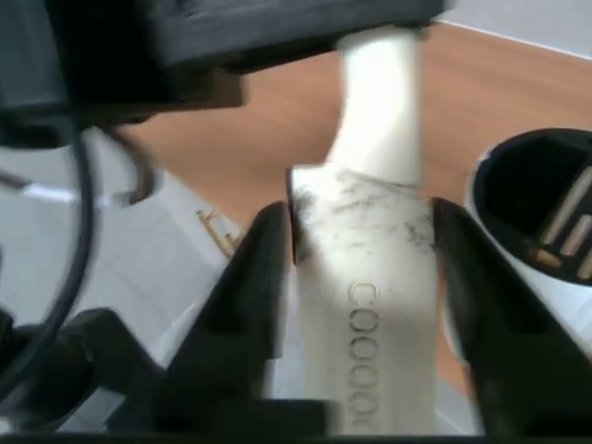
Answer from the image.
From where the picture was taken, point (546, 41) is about 647 mm away.
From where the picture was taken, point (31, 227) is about 954 mm away.
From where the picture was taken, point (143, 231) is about 1136 mm away.
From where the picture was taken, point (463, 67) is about 724 mm away.
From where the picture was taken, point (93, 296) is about 1135 mm away.
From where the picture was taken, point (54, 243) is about 1002 mm away.
